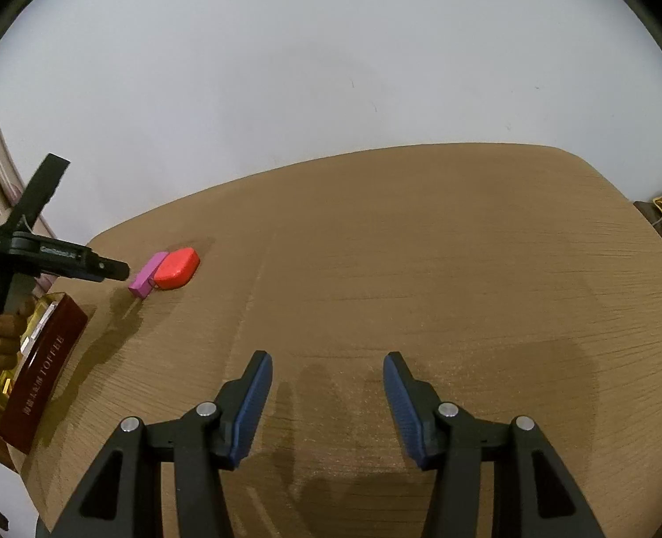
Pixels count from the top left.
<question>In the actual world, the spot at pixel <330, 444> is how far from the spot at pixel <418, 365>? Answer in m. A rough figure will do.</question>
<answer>About 0.07 metres.</answer>
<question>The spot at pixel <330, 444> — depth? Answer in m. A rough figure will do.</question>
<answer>About 0.12 metres.</answer>
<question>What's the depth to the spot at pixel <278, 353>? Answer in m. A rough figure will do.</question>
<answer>About 0.17 metres.</answer>
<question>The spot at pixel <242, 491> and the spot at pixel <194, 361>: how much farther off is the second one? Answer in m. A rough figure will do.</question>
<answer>About 0.07 metres.</answer>
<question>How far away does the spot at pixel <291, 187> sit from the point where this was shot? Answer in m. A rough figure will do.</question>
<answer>About 0.35 metres.</answer>
